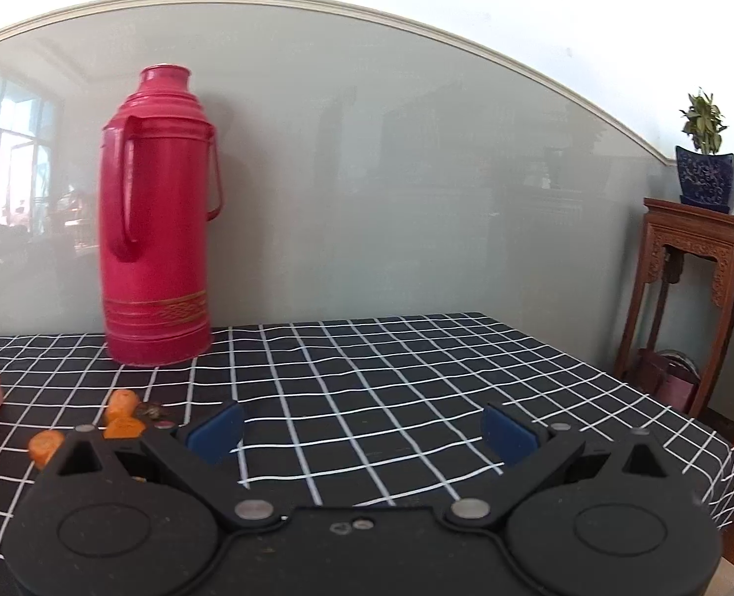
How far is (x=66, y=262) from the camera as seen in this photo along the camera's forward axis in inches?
16.27

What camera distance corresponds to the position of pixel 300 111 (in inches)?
19.81

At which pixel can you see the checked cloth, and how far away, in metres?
(372, 377), 0.399 metres

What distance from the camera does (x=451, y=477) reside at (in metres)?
0.242

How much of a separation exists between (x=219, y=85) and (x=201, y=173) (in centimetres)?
19.0

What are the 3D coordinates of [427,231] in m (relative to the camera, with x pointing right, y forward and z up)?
(0.106, 0.631, 0.117)

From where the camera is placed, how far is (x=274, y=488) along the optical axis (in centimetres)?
21.7

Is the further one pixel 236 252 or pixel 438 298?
pixel 438 298

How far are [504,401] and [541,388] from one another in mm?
67

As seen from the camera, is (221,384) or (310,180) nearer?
(221,384)

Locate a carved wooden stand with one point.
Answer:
(695, 215)

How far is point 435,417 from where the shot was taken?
324 mm

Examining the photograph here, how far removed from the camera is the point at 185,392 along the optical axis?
321 millimetres

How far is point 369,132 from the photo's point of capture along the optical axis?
1.809ft

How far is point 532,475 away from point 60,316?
24.53 inches

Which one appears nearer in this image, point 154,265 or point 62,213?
point 154,265

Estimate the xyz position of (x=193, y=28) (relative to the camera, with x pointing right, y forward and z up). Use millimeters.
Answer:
(-263, 403, 419)

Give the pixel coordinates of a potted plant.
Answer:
(706, 151)

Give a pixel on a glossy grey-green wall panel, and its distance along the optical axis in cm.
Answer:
(421, 181), 60.4 cm

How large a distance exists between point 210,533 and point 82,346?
493mm

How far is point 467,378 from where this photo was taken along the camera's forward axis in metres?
0.409
